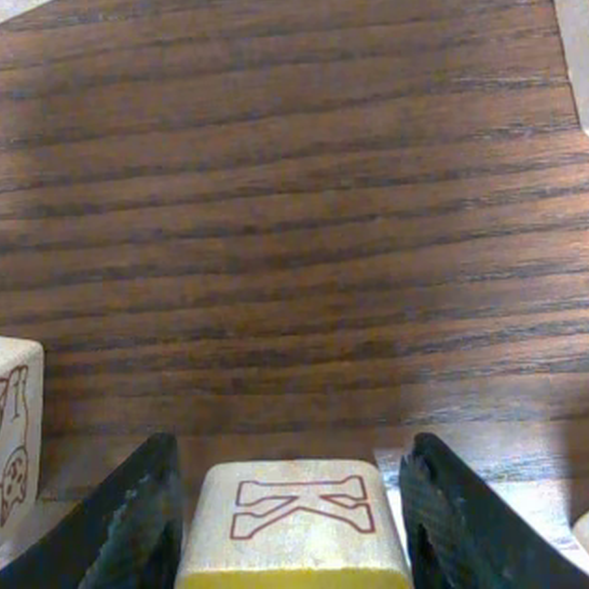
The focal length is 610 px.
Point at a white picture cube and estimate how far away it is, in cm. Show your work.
Location: (291, 530)
Opposite edges: (192, 524), (394, 524)
Apparent size = 394 - 192 = 202 px
Real size ≈ 2.8 cm
Distance from the camera = focal length · real size / apparent size = 610 · 2.8 / 202 = 8.5 cm
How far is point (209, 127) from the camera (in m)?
0.099
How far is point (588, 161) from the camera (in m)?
0.099
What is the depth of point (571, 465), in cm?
10.4
